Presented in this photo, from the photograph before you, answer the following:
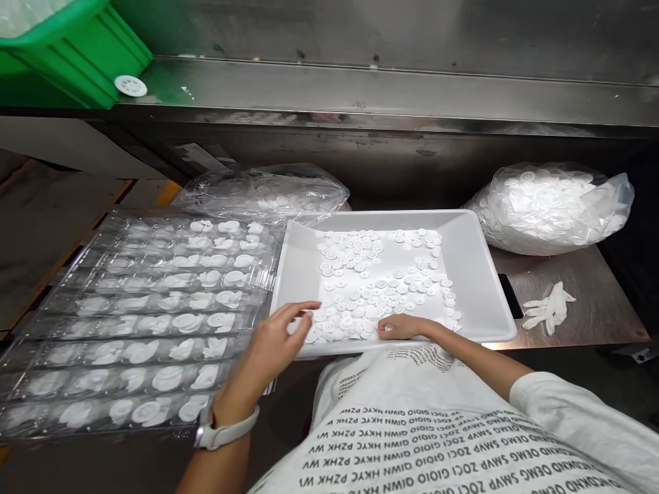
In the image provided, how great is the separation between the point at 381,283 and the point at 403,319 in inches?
6.15

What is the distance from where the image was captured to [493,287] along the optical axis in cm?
39.1

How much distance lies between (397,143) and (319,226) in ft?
1.092

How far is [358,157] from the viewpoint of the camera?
21.64 inches

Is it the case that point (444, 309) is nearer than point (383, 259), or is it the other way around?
point (444, 309)

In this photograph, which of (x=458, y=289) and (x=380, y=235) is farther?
(x=380, y=235)

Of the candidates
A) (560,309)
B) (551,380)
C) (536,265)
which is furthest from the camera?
(536,265)

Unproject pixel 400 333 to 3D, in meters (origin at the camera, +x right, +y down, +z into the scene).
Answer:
(0.124, 0.207, 0.375)

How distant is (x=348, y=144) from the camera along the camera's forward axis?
497mm

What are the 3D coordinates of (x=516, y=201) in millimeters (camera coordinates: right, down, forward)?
(360, -120, 349)

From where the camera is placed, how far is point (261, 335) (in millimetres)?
301

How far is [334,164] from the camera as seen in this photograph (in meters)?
0.596

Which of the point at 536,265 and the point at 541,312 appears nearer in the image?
the point at 541,312

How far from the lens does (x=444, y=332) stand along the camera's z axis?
1.096 feet

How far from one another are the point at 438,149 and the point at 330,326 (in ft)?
1.938

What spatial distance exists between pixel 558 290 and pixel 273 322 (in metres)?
0.653

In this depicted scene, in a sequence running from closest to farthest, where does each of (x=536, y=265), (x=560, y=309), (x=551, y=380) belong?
(x=551, y=380), (x=560, y=309), (x=536, y=265)

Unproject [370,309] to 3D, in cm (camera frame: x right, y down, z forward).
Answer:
(9.5, 19.3, 51.1)

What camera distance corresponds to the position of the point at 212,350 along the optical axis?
429mm

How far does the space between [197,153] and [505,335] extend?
82.6 cm

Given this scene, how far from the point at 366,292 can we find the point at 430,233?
276mm

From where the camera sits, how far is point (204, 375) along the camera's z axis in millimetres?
404

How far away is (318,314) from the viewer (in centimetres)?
53.1
